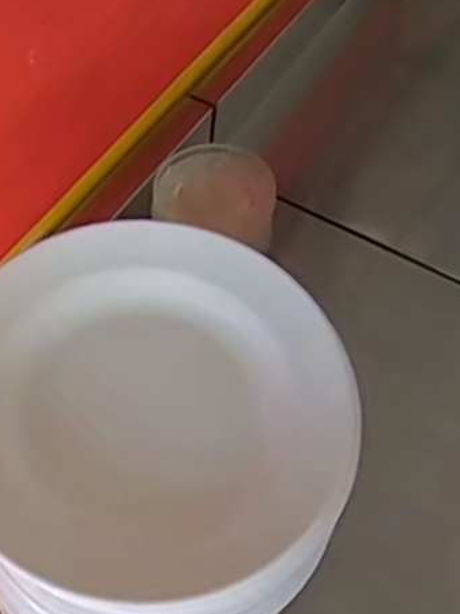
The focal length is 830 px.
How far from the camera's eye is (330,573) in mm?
698

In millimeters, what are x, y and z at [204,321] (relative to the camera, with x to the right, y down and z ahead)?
(-15, 8, 498)

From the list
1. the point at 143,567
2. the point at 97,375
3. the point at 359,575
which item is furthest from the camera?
the point at 359,575

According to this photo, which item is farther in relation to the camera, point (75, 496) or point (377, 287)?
point (377, 287)

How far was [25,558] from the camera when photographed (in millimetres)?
407

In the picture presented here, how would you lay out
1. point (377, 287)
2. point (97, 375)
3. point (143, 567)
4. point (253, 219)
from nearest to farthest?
point (143, 567)
point (97, 375)
point (253, 219)
point (377, 287)

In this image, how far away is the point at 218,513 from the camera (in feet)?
1.49

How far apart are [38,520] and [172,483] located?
0.07 m

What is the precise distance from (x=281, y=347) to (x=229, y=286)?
4.8 centimetres

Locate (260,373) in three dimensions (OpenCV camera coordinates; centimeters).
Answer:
(1.7, 3.7, 48.7)

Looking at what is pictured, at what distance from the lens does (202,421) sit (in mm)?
474

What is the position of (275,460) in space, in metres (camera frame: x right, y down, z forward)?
(0.024, 0.082, 0.469)

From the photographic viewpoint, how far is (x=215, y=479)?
46.1 cm

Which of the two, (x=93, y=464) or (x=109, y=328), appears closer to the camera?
(x=93, y=464)

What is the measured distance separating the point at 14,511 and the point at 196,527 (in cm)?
9.4

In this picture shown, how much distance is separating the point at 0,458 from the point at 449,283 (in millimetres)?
584

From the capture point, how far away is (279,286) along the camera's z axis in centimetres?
49.9

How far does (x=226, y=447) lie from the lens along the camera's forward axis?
1.539 ft

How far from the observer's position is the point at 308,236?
2.983 ft

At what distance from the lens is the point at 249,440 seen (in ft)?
1.55

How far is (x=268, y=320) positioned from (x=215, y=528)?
119 mm

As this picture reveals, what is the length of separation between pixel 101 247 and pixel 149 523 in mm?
167
